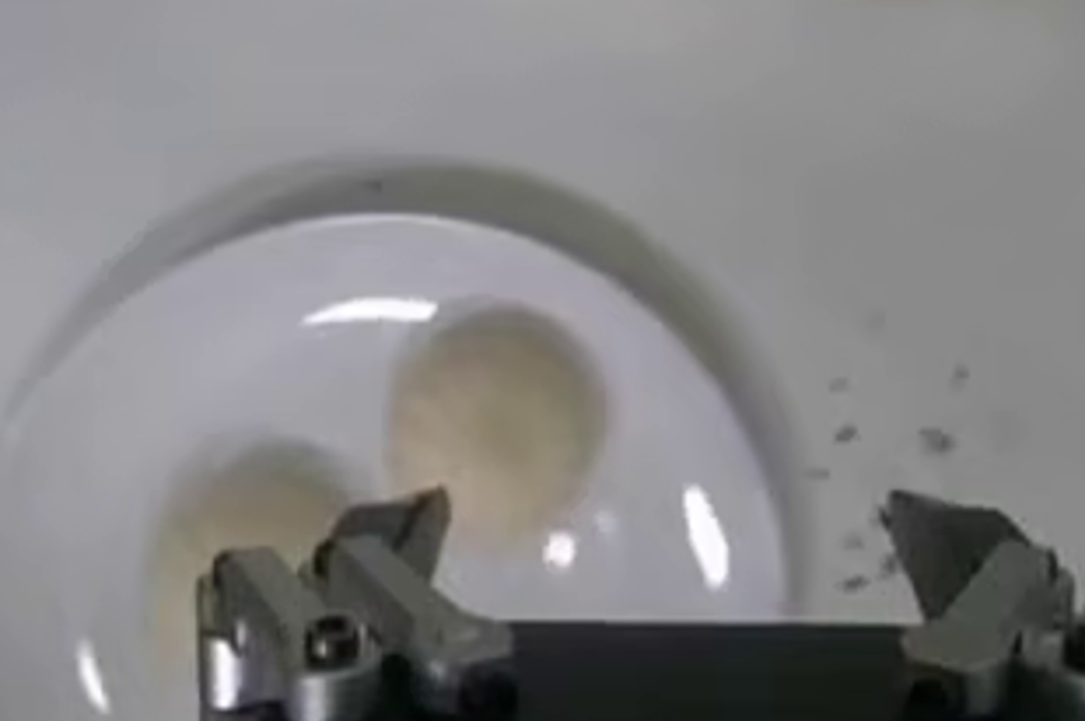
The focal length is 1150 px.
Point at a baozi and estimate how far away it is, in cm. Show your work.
Position in the image: (505, 407)
Edge pixels: (404, 357), (586, 481)
Span in pixels = √((586 - 404)² + (481 - 357)²) = 220 px
Physical span ≈ 8.6 cm
Depth = focal length · physical span / span in pixels = 1150 · 8.6 / 220 = 45.0 cm
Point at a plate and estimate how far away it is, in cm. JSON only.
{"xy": [78, 470], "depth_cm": 42.0}
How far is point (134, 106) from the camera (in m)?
0.433
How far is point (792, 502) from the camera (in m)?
0.463
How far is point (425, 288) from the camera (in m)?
0.437
